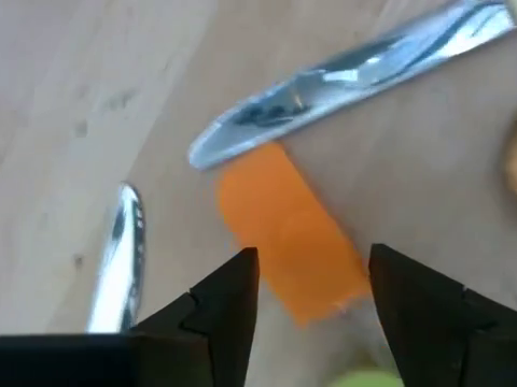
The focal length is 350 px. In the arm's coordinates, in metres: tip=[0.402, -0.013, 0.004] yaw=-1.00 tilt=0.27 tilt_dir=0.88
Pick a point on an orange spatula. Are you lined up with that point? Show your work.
Orange spatula: pixel (292, 242)
Where the gripper would land: (310, 253)
Error right in the picture ≈ -0.006 m
Error up in the picture ≈ 0.004 m
Picture right, in the arm's axes = (cos(yaw), sin(yaw)) = (cos(-1.00), sin(-1.00)) = (0.540, -0.841)
Picture up, in the arm's axes = (-sin(yaw), cos(yaw)) = (0.841, 0.540)
Move = error right × picture right + error up × picture up = -0.006 × (0.540, -0.841) + 0.004 × (0.841, 0.540) = (0.000, 0.007) m
New position = tip + move = (0.402, -0.013) + (0.000, 0.007) = (0.402, -0.006) m
Length of the move = √(0.000² + 0.007²) = 0.007 m
Lined up (within 0.02 m)? 0.007 < 0.02, so yes
